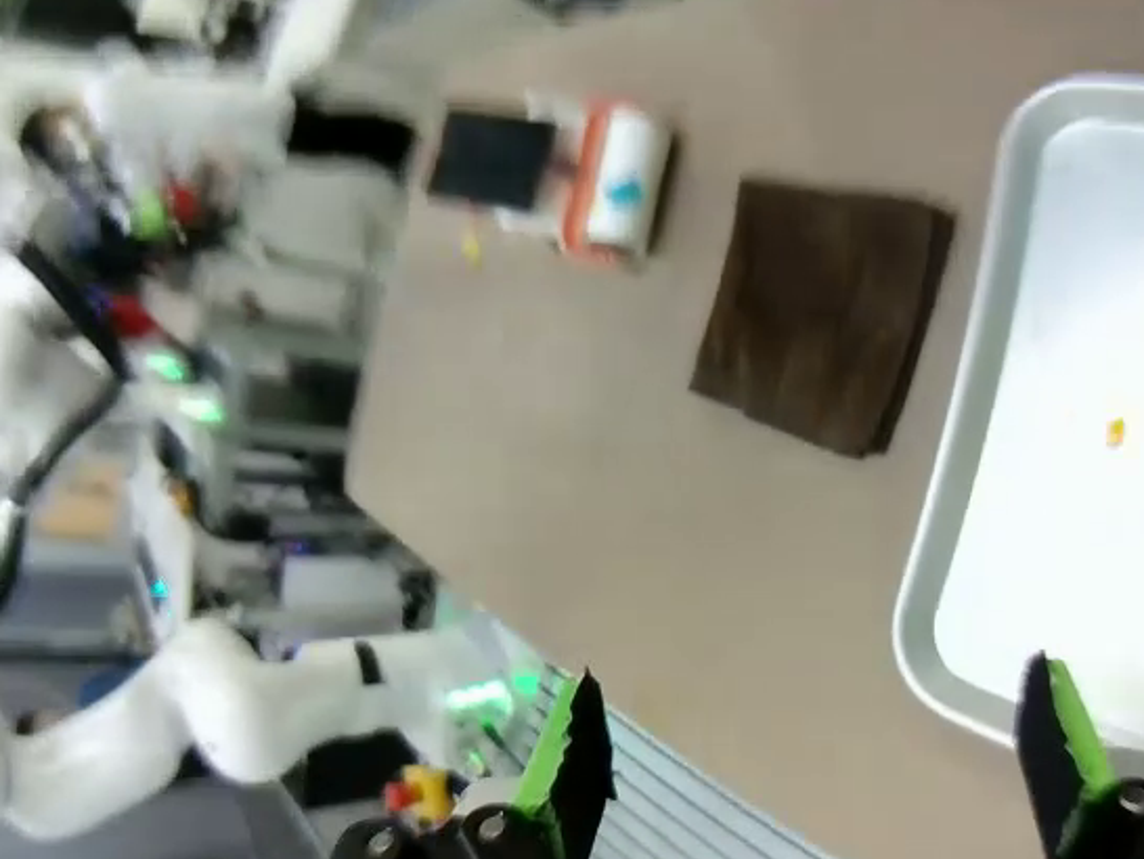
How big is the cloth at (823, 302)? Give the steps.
Physical size ≈ 16.1 cm
Opposite edges: (791, 434), (851, 190)
Size in pixels = √((851 − 791)² + (434 − 190)²) = 251 px
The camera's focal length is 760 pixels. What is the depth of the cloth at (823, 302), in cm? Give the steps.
Depth = focal length × physical size / size in pixels = 760 × 16.1 / 251 = 48.7 cm
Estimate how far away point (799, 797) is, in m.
0.46
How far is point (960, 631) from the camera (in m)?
0.40
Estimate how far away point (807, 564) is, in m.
0.47
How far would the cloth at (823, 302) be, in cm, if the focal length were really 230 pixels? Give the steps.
Depth = focal length × physical size / size in pixels = 230 × 16.1 / 251 = 14.8 cm
